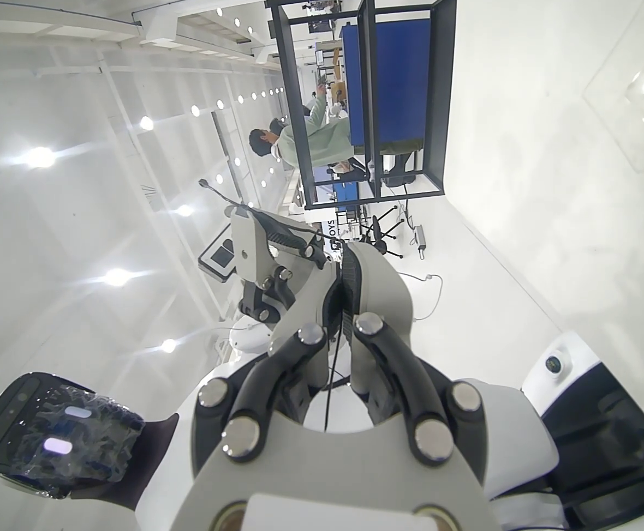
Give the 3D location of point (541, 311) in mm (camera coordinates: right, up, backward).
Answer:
(1072, -223, -1189)

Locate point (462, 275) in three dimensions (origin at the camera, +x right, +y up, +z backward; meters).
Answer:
(1.135, -0.083, -2.017)

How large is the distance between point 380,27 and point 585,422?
1834mm

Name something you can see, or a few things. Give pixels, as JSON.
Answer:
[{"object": "clear plastic bag", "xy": [631, 98]}, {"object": "thin black strap", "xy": [332, 378]}]

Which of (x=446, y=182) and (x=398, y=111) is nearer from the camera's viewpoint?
(x=446, y=182)

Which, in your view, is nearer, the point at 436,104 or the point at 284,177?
the point at 436,104

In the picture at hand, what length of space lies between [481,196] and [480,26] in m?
0.288

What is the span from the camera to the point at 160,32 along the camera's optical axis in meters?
3.345

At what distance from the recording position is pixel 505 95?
0.361m

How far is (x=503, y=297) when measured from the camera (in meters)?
1.499

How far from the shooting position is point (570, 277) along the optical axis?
286 millimetres

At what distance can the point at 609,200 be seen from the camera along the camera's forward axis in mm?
226

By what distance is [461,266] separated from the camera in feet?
6.646

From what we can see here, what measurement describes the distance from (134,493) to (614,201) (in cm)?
72.0

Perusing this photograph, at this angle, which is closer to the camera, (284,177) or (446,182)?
(446,182)

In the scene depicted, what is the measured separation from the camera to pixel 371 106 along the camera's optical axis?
109.3 centimetres

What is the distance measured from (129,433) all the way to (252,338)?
0.258m

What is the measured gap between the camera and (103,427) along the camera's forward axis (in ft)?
1.250
